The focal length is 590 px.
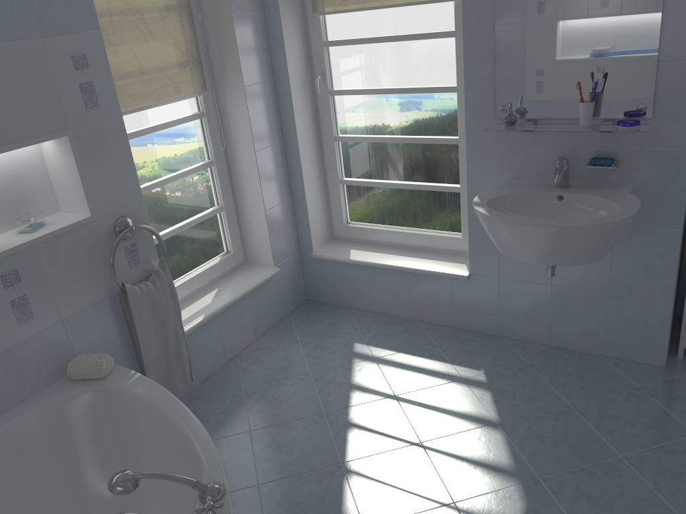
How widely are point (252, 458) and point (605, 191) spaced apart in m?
1.81

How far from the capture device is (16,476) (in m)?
2.05

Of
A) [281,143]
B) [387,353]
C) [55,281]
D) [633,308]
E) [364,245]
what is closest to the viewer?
[55,281]

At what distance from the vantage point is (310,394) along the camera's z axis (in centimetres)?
279

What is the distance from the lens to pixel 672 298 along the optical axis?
8.37 feet

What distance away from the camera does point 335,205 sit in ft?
11.6

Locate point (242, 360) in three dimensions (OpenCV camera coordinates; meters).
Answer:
(-0.53, 0.55, 3.13)

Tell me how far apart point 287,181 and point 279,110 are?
392 millimetres

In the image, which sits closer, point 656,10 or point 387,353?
point 656,10

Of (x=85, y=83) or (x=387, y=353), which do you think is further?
(x=387, y=353)

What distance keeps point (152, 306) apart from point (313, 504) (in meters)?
1.07

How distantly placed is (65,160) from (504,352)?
2144 millimetres

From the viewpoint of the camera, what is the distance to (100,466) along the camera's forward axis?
222 cm

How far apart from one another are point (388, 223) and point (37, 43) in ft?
6.45

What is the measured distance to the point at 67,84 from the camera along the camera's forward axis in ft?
7.17

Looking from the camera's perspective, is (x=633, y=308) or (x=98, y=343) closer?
(x=98, y=343)

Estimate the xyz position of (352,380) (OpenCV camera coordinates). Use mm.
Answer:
(47, 594, 2855)

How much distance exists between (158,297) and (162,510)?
34.9 inches

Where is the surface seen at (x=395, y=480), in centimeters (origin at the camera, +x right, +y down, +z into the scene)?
(20, 84, 223)

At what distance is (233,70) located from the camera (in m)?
2.98

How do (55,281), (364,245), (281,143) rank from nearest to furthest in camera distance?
(55,281), (281,143), (364,245)

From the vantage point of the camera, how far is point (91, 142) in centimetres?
230

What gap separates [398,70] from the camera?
302 cm
